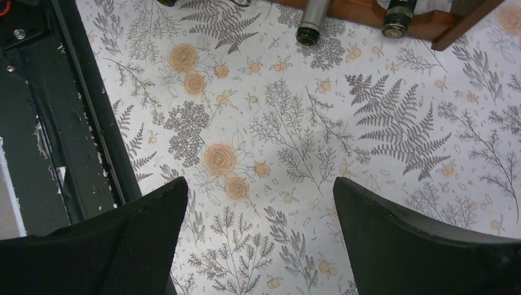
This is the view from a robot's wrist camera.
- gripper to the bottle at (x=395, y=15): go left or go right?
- Easy: right.
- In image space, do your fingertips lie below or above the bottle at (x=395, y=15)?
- The fingertips appear below the bottle at (x=395, y=15) in the shot.
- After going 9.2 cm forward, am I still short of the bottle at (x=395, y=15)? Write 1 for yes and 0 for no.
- 1
